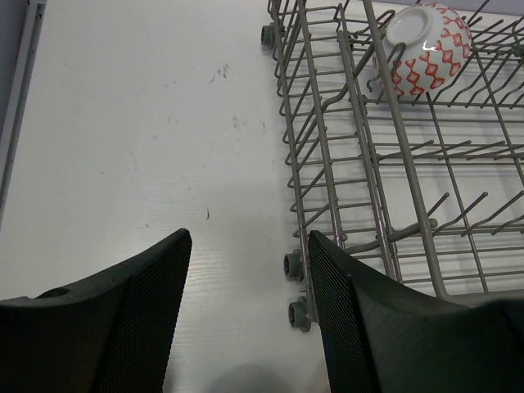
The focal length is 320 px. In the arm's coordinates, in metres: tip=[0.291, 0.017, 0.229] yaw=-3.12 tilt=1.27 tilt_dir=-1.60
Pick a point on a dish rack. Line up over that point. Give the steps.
Dish rack: pixel (412, 180)
Spot straight below the gripper: (224, 290)
Error right in the picture ≈ 0.081 m
Error up in the picture ≈ 0.030 m
Picture right, in the arm's axes = (cos(yaw), sin(yaw)) = (cos(-3.12), sin(-3.12)) = (-1.000, -0.022)
Picture up, in the arm's axes = (-sin(yaw), cos(yaw)) = (0.022, -1.000)
Move = error right × picture right + error up × picture up = 0.081 × (-1.000, -0.022) + 0.030 × (0.022, -1.000) = (-0.080, -0.032) m
Target = tip + move = (0.291, 0.017) + (-0.080, -0.032) = (0.211, -0.015) m
Distance to move = √((-0.080)² + (-0.032)²) = 0.086 m
Lined up before the move (within 0.02 m)? 0.086 ≥ 0.02, so no
